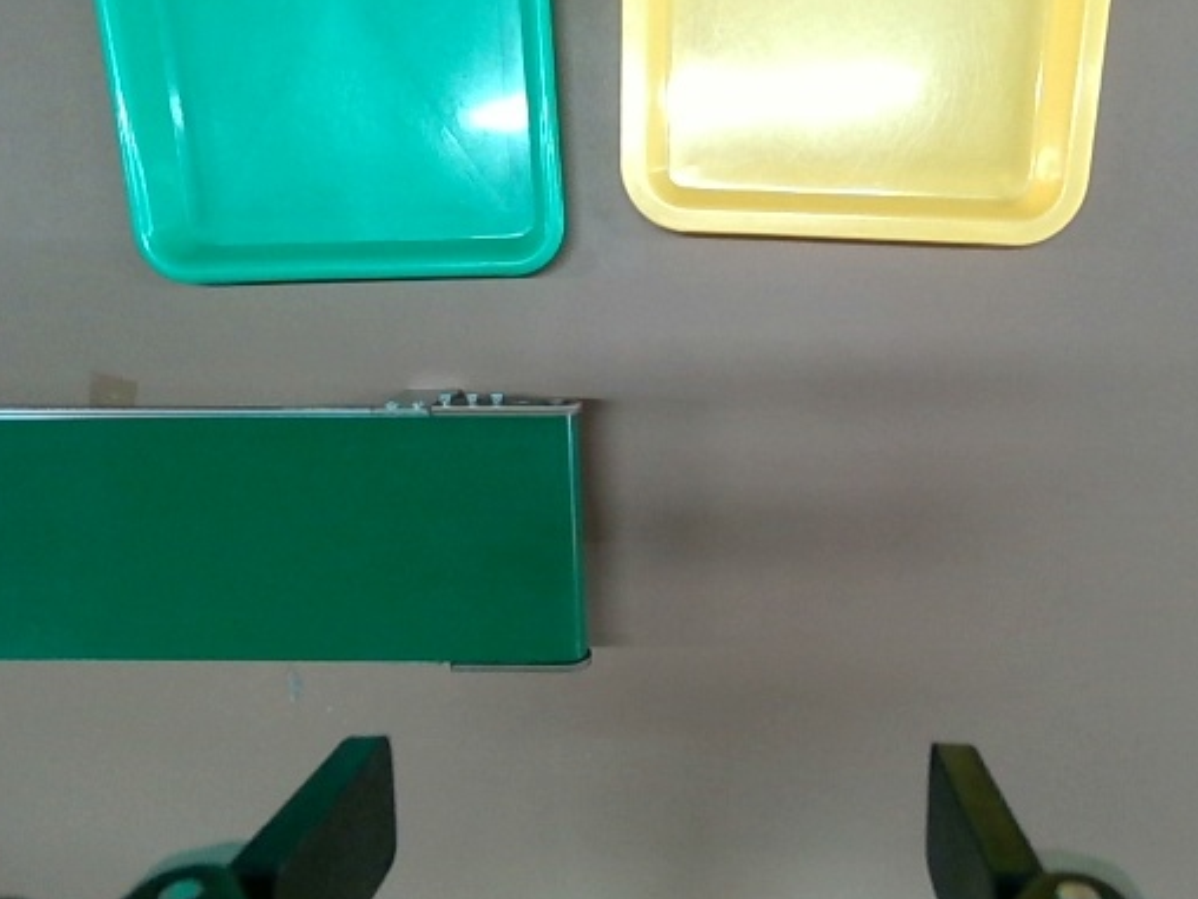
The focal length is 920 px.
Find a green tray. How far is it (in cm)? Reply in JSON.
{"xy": [328, 34], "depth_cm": 52.6}
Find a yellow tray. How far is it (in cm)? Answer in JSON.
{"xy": [869, 41], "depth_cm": 52.3}
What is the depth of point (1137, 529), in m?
0.588
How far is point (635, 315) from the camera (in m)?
0.560
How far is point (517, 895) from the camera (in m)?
0.656
